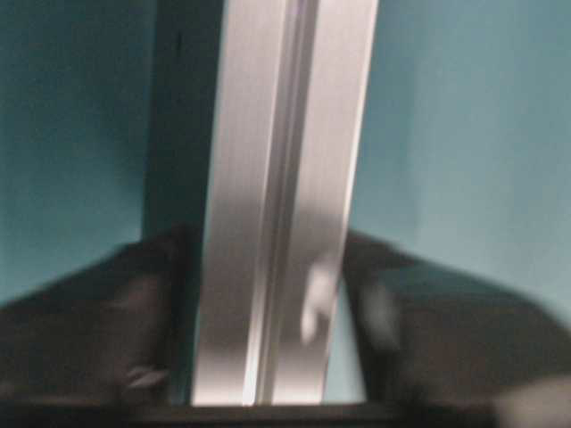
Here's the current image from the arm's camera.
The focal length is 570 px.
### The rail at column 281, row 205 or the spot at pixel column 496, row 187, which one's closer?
The rail at column 281, row 205

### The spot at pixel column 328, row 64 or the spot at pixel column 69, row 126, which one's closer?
The spot at pixel column 328, row 64

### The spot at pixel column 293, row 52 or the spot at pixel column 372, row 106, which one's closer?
The spot at pixel column 293, row 52

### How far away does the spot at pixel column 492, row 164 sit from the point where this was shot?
7.1 inches

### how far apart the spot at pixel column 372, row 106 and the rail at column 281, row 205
2.7 inches

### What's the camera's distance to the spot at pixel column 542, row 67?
6.9 inches

